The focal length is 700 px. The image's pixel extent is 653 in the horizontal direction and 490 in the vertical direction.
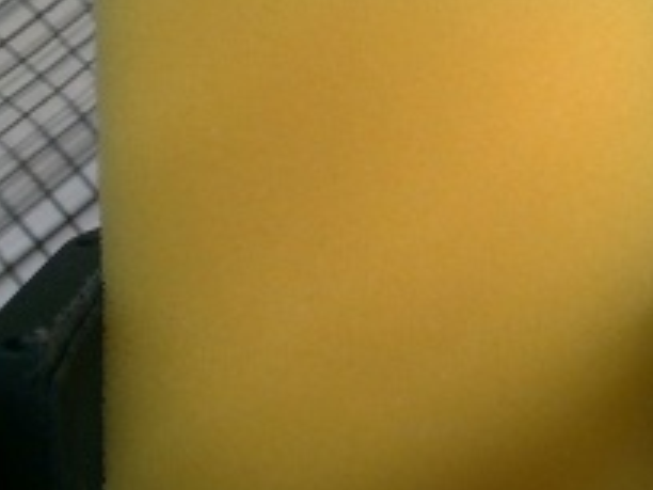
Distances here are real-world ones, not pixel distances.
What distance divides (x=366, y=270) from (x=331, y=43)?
0.024m

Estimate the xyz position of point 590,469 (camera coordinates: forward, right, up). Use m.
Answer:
(0.076, 0.029, -0.024)

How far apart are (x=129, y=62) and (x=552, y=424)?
0.196 ft

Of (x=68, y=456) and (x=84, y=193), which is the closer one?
(x=68, y=456)

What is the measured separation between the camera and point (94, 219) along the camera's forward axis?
23.5 cm

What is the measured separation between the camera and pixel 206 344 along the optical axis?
7.5 centimetres

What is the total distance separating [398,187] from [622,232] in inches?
0.97

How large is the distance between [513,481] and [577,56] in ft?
0.152

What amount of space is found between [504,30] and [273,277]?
0.036 metres

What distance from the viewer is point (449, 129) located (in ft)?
0.242

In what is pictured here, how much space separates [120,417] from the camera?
0.250 feet

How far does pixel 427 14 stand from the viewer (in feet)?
0.239

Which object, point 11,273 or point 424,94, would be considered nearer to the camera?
point 424,94

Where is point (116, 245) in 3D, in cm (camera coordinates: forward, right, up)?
(7.6, -2.3, 0.0)

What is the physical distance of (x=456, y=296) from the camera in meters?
0.075

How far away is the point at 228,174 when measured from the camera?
0.074 metres

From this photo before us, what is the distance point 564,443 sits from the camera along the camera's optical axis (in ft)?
0.249

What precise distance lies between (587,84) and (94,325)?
59 mm

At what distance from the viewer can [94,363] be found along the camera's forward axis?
0.246 ft

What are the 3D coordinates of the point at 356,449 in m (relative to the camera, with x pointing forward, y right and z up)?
(0.075, 0.003, -0.022)

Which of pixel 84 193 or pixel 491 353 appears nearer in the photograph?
pixel 491 353
